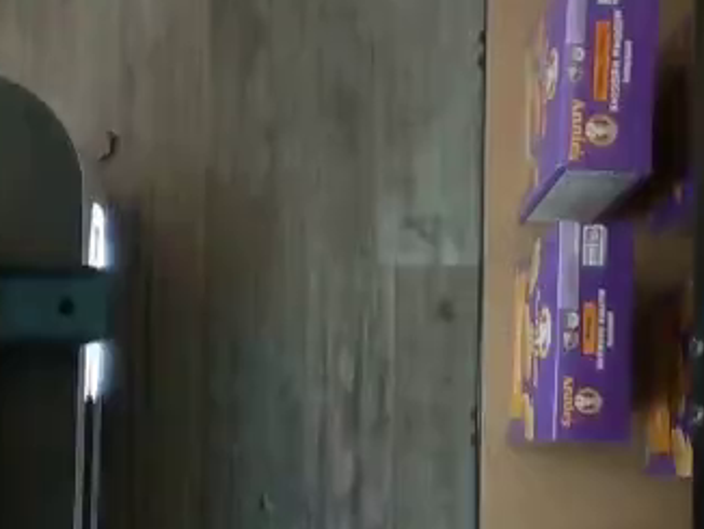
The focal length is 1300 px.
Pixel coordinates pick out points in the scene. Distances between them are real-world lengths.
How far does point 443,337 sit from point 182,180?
0.250 meters

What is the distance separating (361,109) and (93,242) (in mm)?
391

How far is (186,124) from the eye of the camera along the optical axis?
1080mm

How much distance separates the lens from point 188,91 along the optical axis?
1.084 meters

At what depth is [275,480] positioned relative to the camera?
103.8 cm

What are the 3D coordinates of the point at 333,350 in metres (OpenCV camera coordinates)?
(-0.015, 0.070, 1.054)

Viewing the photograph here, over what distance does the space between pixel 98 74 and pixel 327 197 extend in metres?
0.214

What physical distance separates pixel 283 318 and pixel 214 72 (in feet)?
0.697

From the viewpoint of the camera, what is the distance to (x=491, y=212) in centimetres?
101.4

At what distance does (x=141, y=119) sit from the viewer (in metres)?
1.081

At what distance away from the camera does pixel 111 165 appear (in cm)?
107.5

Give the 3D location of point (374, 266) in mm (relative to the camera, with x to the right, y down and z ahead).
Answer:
(19, 2, 1065)

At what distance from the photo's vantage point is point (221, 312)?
3.470 ft

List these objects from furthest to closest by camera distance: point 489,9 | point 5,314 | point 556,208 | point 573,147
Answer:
point 489,9, point 556,208, point 573,147, point 5,314

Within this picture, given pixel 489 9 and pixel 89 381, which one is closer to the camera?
pixel 89 381

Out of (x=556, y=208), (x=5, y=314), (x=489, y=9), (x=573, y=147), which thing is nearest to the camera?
(x=5, y=314)

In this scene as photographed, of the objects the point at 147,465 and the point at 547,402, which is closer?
the point at 547,402

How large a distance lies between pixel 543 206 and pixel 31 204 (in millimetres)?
374

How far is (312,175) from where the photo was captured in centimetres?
107.5

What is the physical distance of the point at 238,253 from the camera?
3.494ft

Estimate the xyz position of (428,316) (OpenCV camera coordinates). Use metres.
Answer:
(0.063, 0.042, 1.059)

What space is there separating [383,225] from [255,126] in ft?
0.438

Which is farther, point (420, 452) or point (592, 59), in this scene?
point (420, 452)
